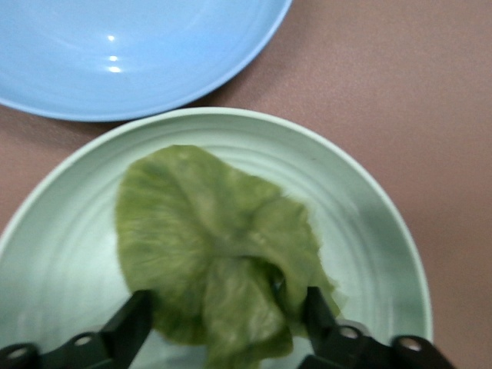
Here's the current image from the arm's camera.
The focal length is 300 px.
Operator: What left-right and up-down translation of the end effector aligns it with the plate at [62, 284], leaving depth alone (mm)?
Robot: left by 80 mm, up by 13 mm
